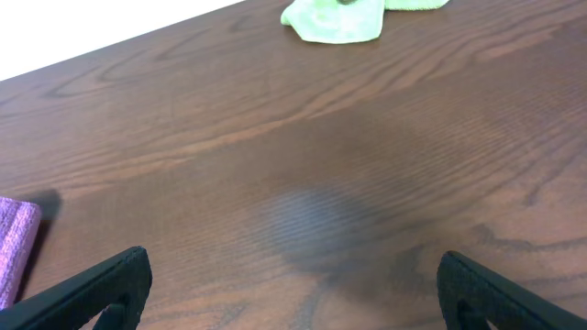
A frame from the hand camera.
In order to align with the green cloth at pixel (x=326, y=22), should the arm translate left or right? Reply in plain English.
With the gripper as reference, the green cloth at pixel (x=326, y=22) sits to the right.
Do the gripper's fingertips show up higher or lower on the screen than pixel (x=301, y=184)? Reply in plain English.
In the frame, the gripper's fingertips appear lower than pixel (x=301, y=184).
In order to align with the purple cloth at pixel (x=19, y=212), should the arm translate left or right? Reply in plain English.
With the gripper as reference, the purple cloth at pixel (x=19, y=212) sits to the left.
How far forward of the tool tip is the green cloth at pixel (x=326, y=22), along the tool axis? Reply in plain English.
Measured along the approach axis, the fingertips are short of the green cloth at pixel (x=326, y=22) by 418 millimetres.
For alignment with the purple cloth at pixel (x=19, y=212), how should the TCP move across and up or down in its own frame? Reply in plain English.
Aligning the claw with the purple cloth at pixel (x=19, y=212) in the end effector's frame takes 292 millimetres to the left and 107 millimetres down.
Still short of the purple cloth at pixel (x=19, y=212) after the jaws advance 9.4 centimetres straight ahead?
Yes.
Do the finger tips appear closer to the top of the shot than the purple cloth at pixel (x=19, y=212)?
No.
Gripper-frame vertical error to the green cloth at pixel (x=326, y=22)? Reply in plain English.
The up/down move of the end effector in its own frame that lines it up with the green cloth at pixel (x=326, y=22) is 80 millimetres up.
